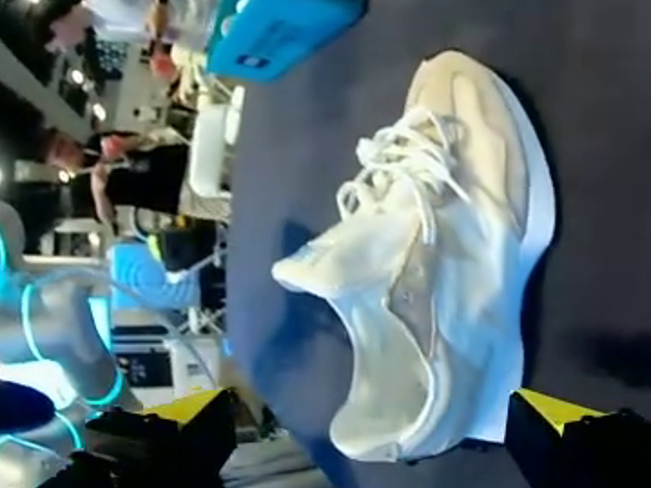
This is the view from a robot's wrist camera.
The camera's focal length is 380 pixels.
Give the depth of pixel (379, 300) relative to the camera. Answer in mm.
184
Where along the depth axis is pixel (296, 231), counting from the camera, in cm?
59.0
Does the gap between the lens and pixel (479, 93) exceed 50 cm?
no
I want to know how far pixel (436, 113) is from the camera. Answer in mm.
206
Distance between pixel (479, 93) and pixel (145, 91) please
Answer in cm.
744.0
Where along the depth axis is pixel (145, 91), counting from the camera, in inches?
243.3
